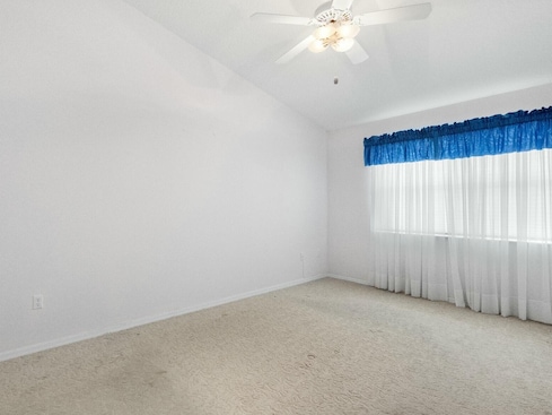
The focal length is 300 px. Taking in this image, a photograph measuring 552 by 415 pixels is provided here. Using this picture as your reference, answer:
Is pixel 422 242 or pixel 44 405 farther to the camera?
pixel 422 242

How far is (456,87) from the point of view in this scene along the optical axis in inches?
131

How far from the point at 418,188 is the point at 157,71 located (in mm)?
3366

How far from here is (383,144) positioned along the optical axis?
13.7 feet

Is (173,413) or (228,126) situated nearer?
(173,413)

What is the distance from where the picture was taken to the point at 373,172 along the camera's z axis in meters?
4.35

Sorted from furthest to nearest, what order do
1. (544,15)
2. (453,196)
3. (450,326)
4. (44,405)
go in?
1. (453,196)
2. (450,326)
3. (544,15)
4. (44,405)

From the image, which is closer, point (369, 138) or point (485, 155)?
point (485, 155)

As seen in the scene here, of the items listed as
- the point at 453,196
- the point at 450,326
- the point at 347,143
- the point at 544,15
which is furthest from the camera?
the point at 347,143

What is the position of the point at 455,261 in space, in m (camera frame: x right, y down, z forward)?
(2.00, 0.60, 3.67)

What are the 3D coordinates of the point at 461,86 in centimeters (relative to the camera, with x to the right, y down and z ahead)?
(190, -127, 331)

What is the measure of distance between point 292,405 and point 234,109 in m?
3.03

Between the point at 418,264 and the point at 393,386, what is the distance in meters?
2.21

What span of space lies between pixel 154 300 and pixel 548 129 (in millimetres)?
4139

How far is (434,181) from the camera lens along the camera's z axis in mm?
3857

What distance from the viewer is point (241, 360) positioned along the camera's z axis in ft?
7.53

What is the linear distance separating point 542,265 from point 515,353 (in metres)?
1.13

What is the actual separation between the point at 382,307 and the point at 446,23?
2.79m

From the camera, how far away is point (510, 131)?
3313 mm

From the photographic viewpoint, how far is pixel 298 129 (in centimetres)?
442

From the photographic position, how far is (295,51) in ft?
7.38

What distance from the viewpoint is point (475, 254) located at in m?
3.58

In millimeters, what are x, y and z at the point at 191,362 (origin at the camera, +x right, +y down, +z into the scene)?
(-643, 1149, 2214)
